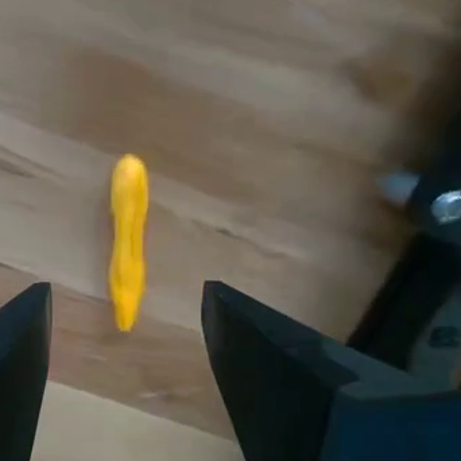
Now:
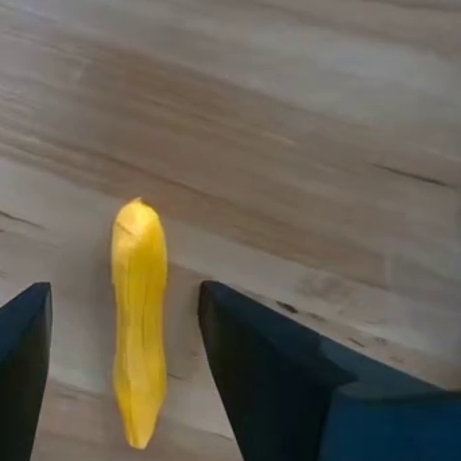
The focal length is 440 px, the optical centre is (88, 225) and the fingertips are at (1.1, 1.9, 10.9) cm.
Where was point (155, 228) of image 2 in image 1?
[142, 176]
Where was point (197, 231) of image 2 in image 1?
[165, 179]
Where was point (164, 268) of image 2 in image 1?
[146, 203]
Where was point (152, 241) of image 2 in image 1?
[139, 185]
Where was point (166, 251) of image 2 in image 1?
[148, 191]
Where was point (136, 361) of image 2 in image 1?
[127, 264]
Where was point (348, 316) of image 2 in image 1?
[263, 238]
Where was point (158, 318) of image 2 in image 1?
[141, 236]
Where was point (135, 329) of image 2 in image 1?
[126, 243]
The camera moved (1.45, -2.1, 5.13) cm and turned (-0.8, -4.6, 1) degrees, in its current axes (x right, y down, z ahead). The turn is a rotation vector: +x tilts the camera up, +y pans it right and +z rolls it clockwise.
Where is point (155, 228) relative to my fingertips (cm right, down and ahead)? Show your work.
Same point in image 1: (142, 176)
Lens distortion: small
With the camera's turn undone = (142, 176) rotated by (0.8, 4.6, -1) degrees = (177, 168)
Disparity in y = 168 − 228 = -60 px
Pixels from centre = 168 − 225 = -57 px
Depth = (focal length × move down − pixels from centre × move ahead) / disparity = (440 × (-2.1) − (-57) × 5.13) / (-60) = (-924 − (-292.41)) / (-60) = -631.59 / (-60) = 10.5 cm
Right of the camera = (x − centre x) × depth / focal length = (155 − 88) × 10.5 / 440 = 1.6 cm
Down from the camera = (y − centre y) × depth / focal length = (228 − 225) × 10.5 / 440 = 0.1 cm
From the fingertips = (right, down, depth) − fingertips = (1.6, 0.1, 10.5) − (1.1, 1.9, 10.9) = (0.5, -1.8, -0.4) cm
Would closing now pinch that exact spot? no
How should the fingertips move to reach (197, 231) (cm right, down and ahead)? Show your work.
Same point in image 1: (165, 179)
Lens distortion: small
With the camera's turn undone = (165, 179) rotated by (0.8, 4.6, -1) degrees = (201, 170)
Disparity in y = 170 − 231 = -61 px
Pixels from centre = 170 − 225 = -55 px
Depth = (focal length × move down − pixels from centre × move ahead) / disparity = (440 × (-2.1) − (-55) × 5.13) / (-61) = (-924 − (-282.15)) / (-61) = -641.85 / (-61) = 10.5 cm
Right of the camera = (x − centre x) × depth / focal length = (197 − 88) × 10.5 / 440 = 2.6 cm
Down from the camera = (y − centre y) × depth / focal length = (231 − 225) × 10.5 / 440 = 0.1 cm
From the fingertips = (right, down, depth) − fingertips = (2.6, 0.1, 10.5) − (1.1, 1.9, 10.9) = (1.5, -1.8, -0.4) cm
Would closing now pinch that exact spot? maybe
